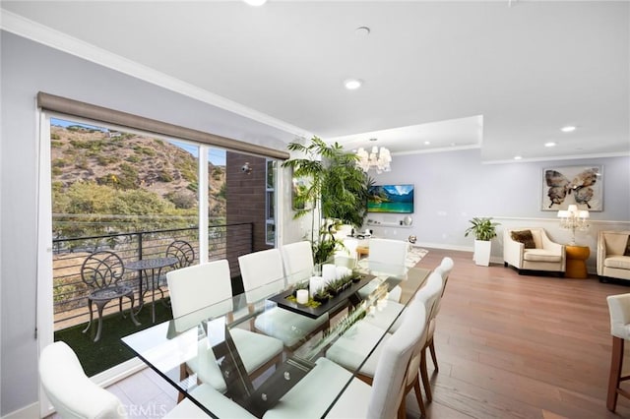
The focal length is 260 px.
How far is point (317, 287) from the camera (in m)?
2.033
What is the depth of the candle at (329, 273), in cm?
220.3
